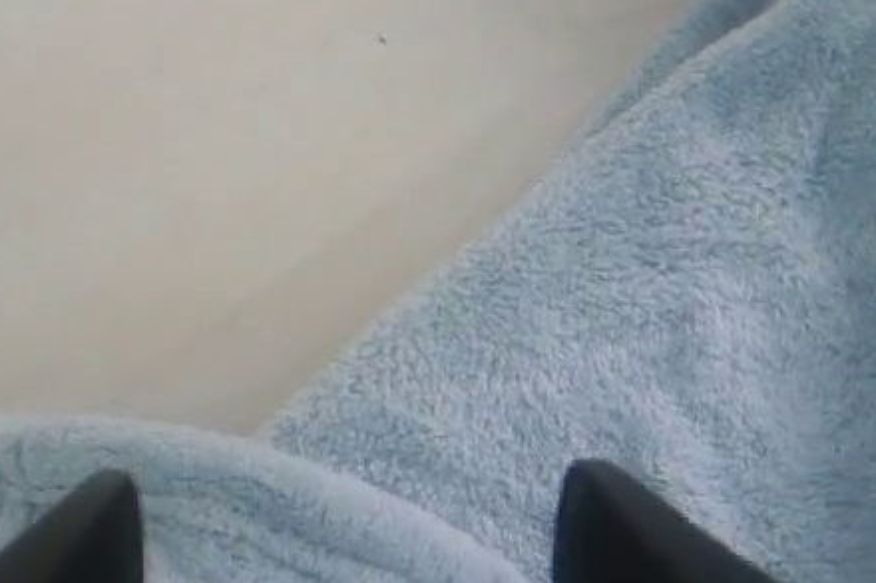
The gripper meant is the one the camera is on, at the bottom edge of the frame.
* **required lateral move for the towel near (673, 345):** right
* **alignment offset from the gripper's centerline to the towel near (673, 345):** right by 82 millimetres / down by 23 millimetres
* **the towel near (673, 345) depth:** 254 millimetres
